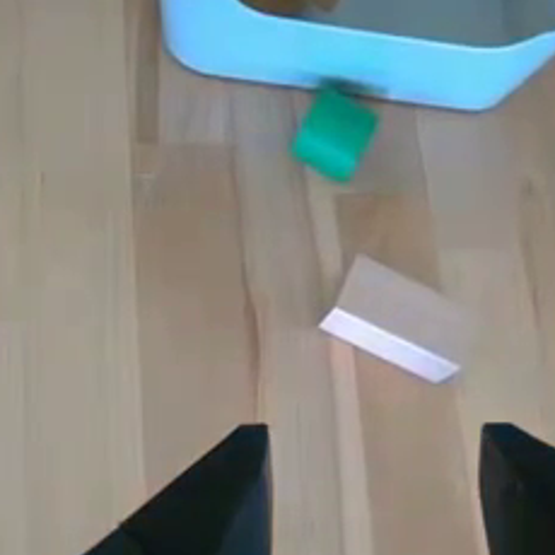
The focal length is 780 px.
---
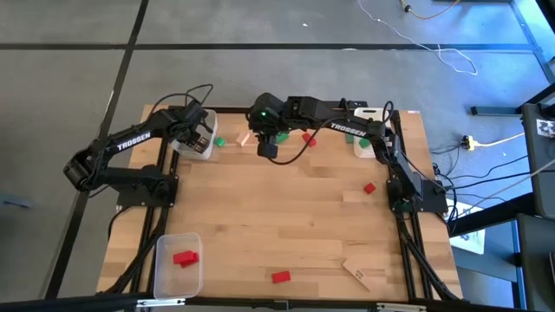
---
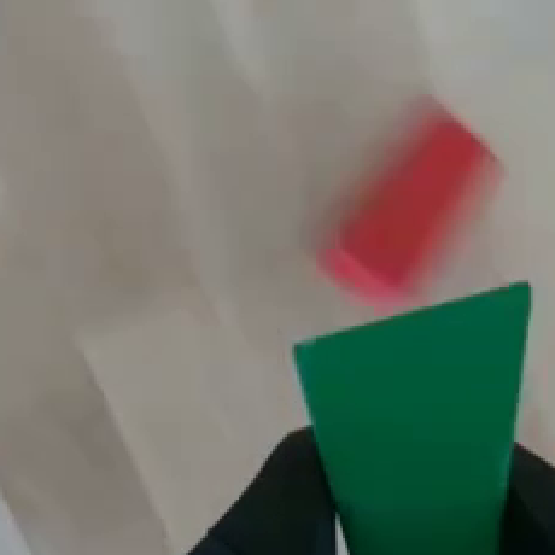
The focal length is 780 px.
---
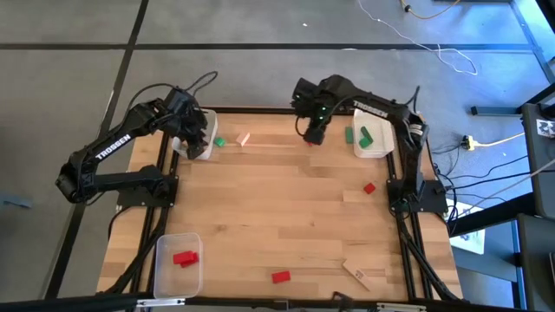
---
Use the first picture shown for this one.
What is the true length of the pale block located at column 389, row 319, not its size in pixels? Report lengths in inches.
2.4 inches.
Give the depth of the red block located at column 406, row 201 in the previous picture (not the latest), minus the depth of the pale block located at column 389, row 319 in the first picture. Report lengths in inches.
-3.1 inches.
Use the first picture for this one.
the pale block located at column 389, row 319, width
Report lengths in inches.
1.5 inches.
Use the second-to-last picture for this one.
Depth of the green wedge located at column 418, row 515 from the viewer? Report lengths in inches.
3.3 inches.
